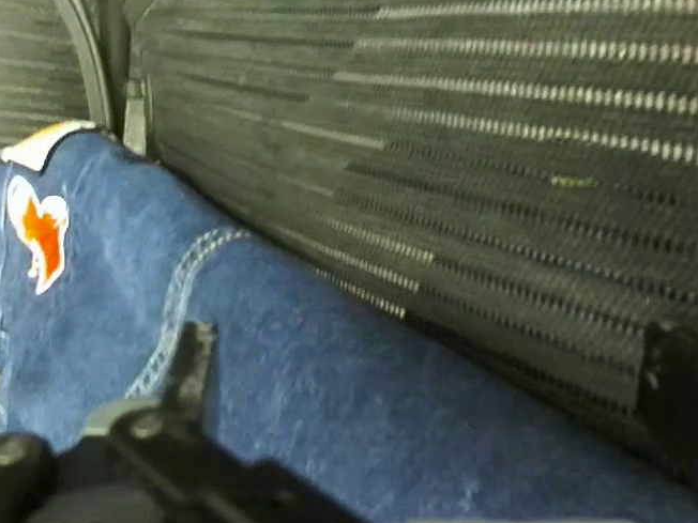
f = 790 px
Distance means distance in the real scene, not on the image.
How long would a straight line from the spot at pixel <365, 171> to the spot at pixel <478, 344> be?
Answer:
roughly 7.1 centimetres
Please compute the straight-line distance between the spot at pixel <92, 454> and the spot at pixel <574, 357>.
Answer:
12.6 centimetres or so.
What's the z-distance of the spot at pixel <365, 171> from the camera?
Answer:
Roughly 26.0 centimetres from the viewpoint.
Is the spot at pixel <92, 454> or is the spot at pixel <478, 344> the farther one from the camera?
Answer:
That's the spot at pixel <478, 344>.
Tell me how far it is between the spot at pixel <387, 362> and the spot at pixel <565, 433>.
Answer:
About 5.4 centimetres, straight-line.
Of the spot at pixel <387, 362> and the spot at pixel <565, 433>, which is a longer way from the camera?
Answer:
The spot at pixel <387, 362> is further.
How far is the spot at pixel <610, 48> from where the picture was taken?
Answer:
The spot at pixel <610, 48> sits about 18.6 centimetres away.
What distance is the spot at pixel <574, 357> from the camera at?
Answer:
Its depth is about 20.0 centimetres.
